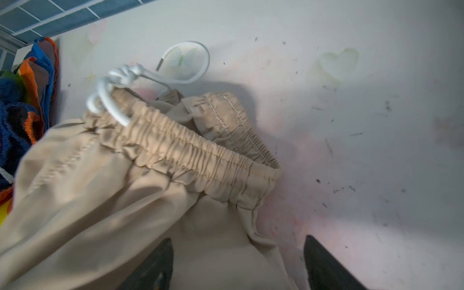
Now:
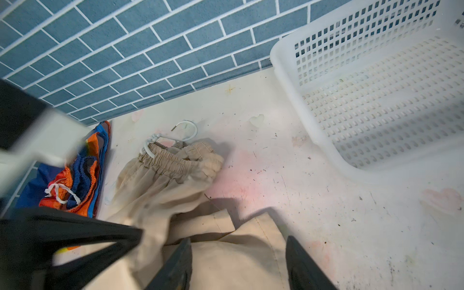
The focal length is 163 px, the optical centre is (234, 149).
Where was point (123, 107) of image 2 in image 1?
[74, 13]
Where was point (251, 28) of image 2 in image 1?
out of view
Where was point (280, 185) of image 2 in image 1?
[392, 234]
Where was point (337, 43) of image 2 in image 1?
out of view
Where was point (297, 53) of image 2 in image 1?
out of view
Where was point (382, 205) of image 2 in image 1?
out of view
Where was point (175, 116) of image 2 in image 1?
[161, 38]
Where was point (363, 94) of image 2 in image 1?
out of view
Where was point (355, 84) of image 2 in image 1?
out of view
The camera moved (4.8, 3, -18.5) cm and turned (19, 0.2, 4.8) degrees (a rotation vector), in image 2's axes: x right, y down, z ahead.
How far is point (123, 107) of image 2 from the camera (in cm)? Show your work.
Same point in image 1: (74, 13)
Lens distortion: small, but non-square pixels can throw off triangulation
Depth ~ 58.8 cm
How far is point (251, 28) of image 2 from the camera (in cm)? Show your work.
Same point in image 1: out of view, so can't triangulate
Depth ~ 38.0 cm
